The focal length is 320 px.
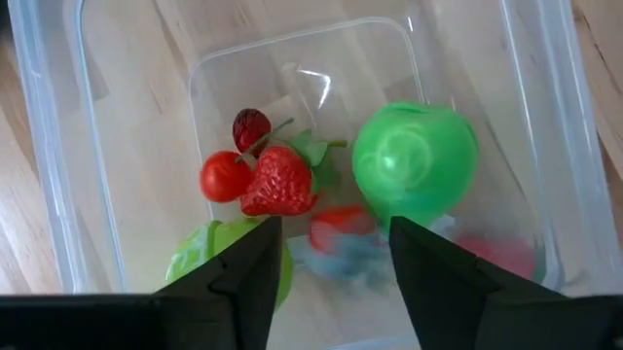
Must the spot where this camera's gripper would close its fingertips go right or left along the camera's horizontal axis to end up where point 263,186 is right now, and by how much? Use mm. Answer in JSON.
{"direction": "left", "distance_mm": 32}

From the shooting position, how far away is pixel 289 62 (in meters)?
0.164

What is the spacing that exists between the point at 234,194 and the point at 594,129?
17.9 cm

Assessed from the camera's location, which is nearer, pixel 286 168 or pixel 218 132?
pixel 286 168

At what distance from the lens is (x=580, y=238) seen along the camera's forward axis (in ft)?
0.510

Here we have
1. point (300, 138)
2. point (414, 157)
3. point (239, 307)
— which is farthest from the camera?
point (300, 138)

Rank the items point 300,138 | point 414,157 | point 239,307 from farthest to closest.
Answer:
1. point 300,138
2. point 414,157
3. point 239,307

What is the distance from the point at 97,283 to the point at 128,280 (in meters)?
0.018

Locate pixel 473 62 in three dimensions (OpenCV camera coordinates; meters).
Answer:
(0.081, -0.058, 0.158)

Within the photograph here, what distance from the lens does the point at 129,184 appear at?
16.9 cm

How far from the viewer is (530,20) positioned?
6.15 inches

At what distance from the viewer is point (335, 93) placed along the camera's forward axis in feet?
0.533

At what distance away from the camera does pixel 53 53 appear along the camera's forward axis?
171 mm

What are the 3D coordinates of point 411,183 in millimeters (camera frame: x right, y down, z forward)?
(36, 2, 117)

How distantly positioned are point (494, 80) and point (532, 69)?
0.76 inches

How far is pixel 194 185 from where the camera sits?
167 mm

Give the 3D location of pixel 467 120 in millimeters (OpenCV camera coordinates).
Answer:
(77, -29, 158)

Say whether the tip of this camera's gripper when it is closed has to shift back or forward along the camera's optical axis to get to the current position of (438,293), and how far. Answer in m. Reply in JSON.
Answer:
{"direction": "back", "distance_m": 0.035}

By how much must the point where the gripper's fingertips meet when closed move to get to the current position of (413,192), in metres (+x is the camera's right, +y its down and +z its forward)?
(0.027, -0.014, 0.008)

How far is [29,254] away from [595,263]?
0.979ft

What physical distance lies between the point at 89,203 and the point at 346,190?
14.0cm

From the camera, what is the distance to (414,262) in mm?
87

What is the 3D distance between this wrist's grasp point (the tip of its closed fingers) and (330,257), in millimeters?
41

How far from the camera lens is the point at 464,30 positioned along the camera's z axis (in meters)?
0.158

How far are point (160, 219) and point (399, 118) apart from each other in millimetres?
133

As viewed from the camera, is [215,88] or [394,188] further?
[215,88]

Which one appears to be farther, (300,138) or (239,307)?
(300,138)
